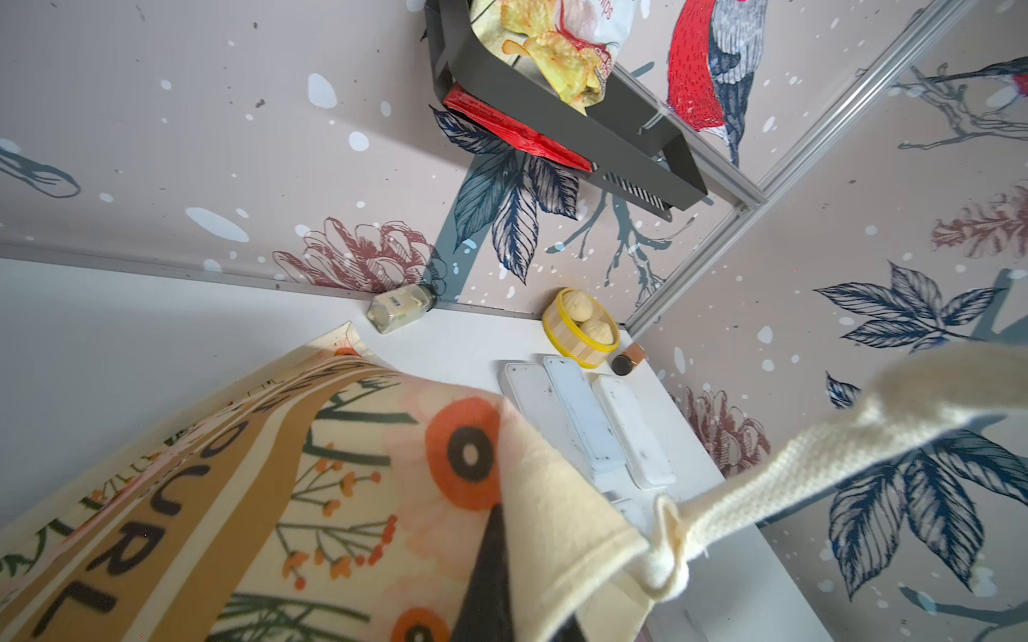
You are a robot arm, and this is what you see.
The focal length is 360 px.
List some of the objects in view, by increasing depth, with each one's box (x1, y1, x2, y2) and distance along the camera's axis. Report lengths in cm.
1. red plastic package: [443, 83, 592, 172]; 34.6 cm
2. dark gray wall shelf: [425, 0, 707, 221]; 41.6 cm
3. small glass bottle: [366, 284, 438, 334]; 51.3 cm
4. light blue plastic case: [543, 356, 626, 473]; 57.8 cm
5. white plastic case: [592, 375, 675, 490]; 61.3 cm
6. yellow bamboo steamer basket: [542, 288, 621, 369]; 73.8 cm
7. small brown jar: [610, 342, 647, 376]; 80.0 cm

